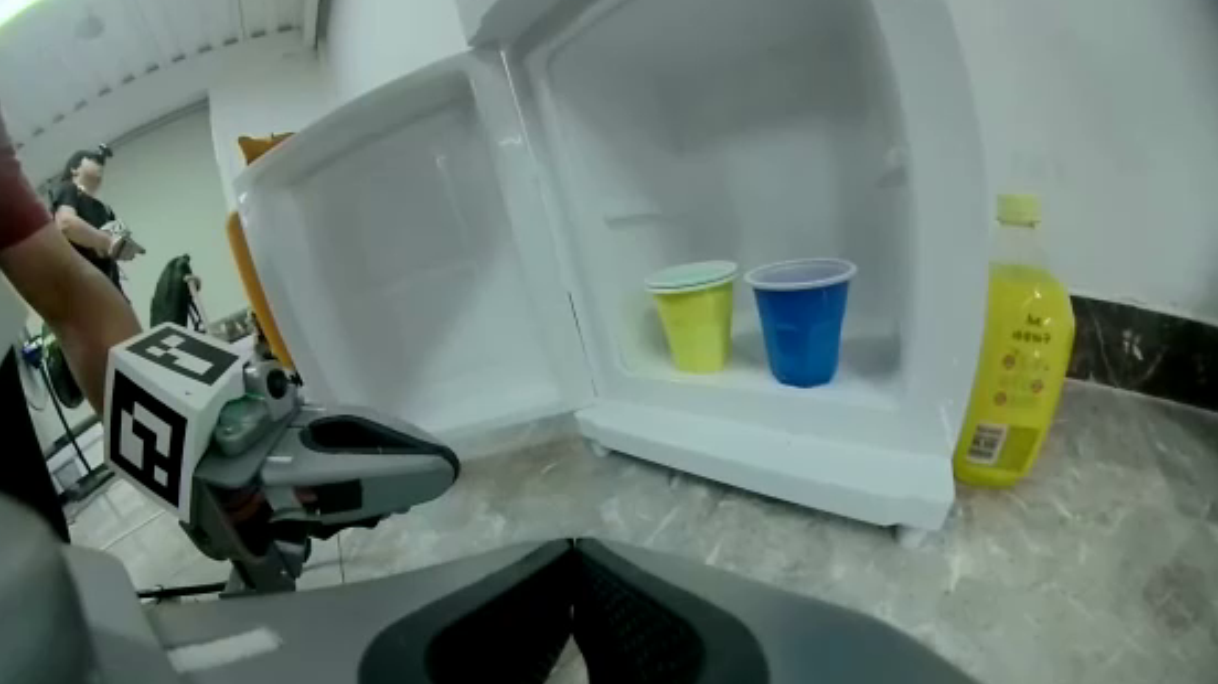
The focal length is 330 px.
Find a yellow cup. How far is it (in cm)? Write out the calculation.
Position in the image: (696, 314)
Endpoints: (658, 317), (731, 317)
Size in the image = 731 - 658 = 73 px
True size: about 5.8 cm
Distance from the camera = focal length * true size / size in the image = 330 * 5.8 / 73 = 26.2 cm
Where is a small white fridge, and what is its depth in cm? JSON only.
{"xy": [760, 451], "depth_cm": 21.5}
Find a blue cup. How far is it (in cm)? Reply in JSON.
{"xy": [799, 323], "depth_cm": 18.9}
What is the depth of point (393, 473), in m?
0.157
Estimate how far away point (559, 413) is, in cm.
33.7
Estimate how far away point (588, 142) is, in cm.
26.5
